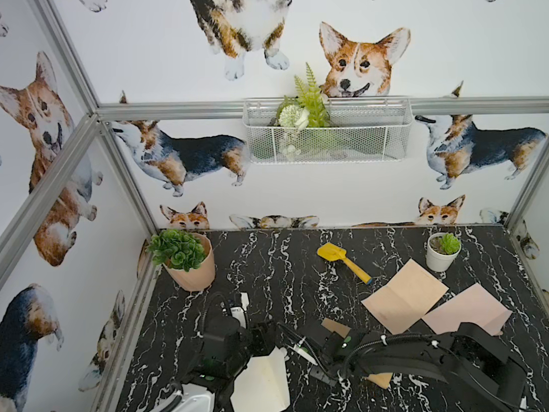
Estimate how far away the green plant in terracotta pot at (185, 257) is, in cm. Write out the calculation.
Actual size ≈ 18.9 cm
Opposite edges: (159, 231), (211, 283)
Size in pixels = √((211 − 159)² + (283 − 231)²) = 74 px
Focal length ≈ 380 px
Distance from the camera = focal length × actual size / size in pixels = 380 × 18.9 / 74 = 97.1 cm
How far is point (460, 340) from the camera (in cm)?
54.8
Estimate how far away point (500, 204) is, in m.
1.224
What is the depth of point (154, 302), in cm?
106.6
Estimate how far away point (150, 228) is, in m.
1.227
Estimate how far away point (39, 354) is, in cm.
73.8
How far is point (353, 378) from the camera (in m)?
0.675
